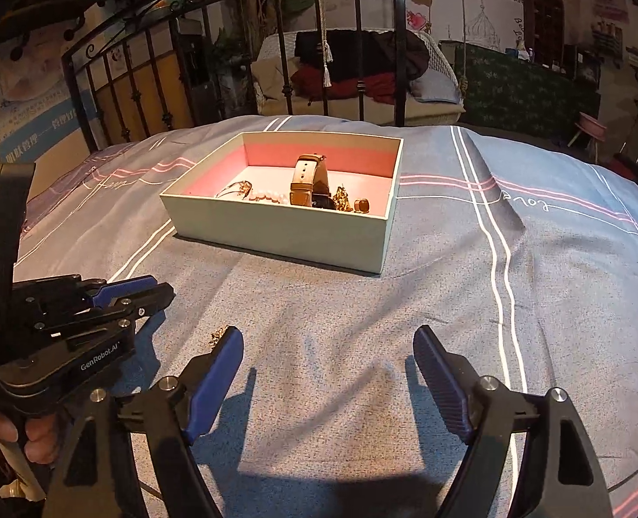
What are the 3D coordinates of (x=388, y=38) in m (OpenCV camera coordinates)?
(0.400, -1.296, 1.146)

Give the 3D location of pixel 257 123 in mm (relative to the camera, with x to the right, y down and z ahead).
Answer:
(-114, -249, 440)

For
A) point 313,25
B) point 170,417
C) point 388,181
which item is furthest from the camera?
point 313,25

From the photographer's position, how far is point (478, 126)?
1812mm

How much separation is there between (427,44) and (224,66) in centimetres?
154.8

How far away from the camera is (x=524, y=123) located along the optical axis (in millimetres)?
1678

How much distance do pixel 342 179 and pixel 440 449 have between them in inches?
10.49

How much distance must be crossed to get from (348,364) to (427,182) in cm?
22.4

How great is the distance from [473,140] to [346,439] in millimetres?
424

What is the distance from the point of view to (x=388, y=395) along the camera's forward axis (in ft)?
0.387

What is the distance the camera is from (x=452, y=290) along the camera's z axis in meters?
0.161

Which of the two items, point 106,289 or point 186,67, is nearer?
point 106,289

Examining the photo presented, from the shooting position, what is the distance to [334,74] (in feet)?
3.844

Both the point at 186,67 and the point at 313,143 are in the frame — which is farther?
the point at 186,67

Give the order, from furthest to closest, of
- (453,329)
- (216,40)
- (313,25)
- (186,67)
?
(313,25) > (216,40) > (186,67) > (453,329)

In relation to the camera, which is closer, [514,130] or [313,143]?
[313,143]

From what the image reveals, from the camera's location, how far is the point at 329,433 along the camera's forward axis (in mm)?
107

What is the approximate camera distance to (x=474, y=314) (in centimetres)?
14.6

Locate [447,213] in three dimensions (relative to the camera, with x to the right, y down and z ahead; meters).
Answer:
(0.119, -0.042, 0.228)

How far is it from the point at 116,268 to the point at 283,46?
79.2cm

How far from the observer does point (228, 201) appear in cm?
18.7

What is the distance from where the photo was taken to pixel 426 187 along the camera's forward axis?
10.43 inches

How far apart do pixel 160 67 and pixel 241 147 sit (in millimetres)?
740
